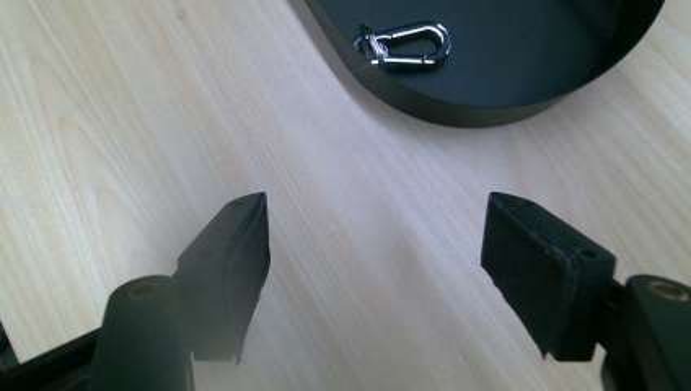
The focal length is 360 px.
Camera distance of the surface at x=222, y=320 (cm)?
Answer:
6.9 centimeters
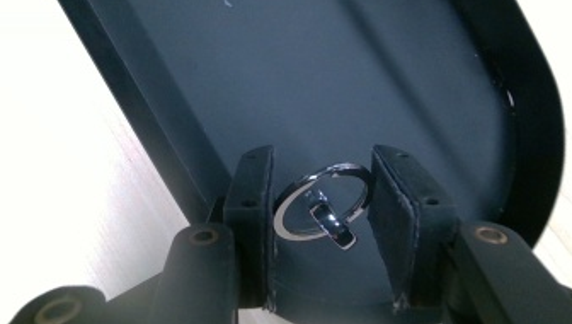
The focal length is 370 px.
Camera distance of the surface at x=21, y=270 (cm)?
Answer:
17.5 centimeters
